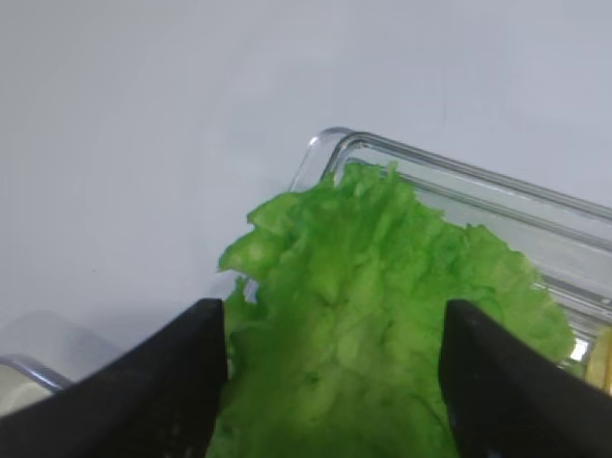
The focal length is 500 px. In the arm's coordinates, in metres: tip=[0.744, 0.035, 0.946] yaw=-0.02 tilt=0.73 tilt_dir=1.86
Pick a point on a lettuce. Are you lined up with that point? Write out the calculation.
Lettuce: at (373, 343)
Where the gripper would land if it went straight down: (370, 352)
Gap right in the picture ≈ 0.001 m
Gap up in the picture ≈ 0.003 m
Picture right, in the arm's axes = (cos(yaw), sin(yaw)) = (cos(-0.02), sin(-0.02)) = (1.000, -0.020)
Picture up, in the arm's axes = (-sin(yaw), cos(yaw)) = (0.020, 1.000)
Move = gap right × picture right + gap up × picture up = 0.001 × (1.000, -0.020) + 0.003 × (0.020, 1.000) = (0.001, 0.003) m
New position = tip + move = (0.744, 0.035) + (0.001, 0.003) = (0.745, 0.038) m
Distance to move = √(0.001² + 0.003²) = 0.003 m
Lined up (within 0.02 m)? 0.003 < 0.02, so yes
